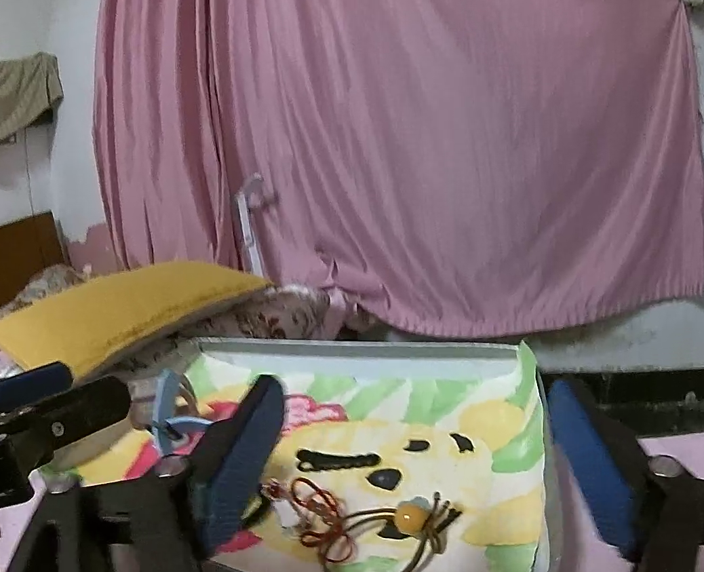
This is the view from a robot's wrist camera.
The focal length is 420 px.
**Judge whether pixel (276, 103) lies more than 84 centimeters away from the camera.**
Yep.

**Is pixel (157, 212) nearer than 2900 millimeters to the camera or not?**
Yep.

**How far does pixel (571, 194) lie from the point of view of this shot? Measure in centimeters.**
Roughly 107.3 centimeters.

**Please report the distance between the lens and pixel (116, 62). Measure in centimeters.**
Roughly 150.7 centimeters.

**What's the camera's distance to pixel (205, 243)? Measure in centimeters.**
Roughly 162.7 centimeters.

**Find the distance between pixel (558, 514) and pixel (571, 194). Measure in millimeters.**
Roughly 1125 millimeters.

